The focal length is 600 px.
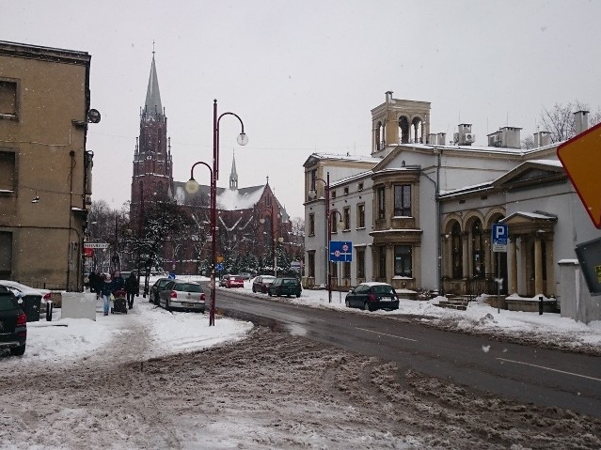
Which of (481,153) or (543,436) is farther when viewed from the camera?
(481,153)

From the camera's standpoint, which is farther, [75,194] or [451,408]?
[75,194]

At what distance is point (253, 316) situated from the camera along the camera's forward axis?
26992 mm

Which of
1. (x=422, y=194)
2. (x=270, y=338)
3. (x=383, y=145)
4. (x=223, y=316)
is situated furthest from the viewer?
(x=383, y=145)

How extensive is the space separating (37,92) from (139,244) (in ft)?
44.0

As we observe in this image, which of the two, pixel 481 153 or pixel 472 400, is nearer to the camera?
pixel 472 400

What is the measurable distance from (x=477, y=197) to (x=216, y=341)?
70.7 feet

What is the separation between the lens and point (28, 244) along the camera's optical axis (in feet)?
88.6

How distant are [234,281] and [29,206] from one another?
1460 inches

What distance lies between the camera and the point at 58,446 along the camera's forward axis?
6511mm

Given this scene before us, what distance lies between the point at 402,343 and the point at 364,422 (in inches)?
364

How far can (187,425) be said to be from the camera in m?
7.54

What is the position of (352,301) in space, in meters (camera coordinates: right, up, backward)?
(2.75, -4.07, -32.07)

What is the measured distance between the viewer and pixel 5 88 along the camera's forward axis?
27138 mm

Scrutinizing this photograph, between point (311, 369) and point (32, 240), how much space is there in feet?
64.0

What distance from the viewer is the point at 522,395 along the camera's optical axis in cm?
975

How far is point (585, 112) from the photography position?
37.1 m

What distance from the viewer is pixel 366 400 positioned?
30.5ft

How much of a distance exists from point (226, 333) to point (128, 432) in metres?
11.8

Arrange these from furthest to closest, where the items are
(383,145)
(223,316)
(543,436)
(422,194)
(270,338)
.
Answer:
(383,145)
(422,194)
(223,316)
(270,338)
(543,436)

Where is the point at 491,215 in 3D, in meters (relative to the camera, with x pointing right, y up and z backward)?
(10.32, 0.51, -32.76)

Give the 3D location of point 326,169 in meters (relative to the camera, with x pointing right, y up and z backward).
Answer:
(2.35, 4.97, -53.82)

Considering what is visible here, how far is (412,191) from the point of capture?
39.7m
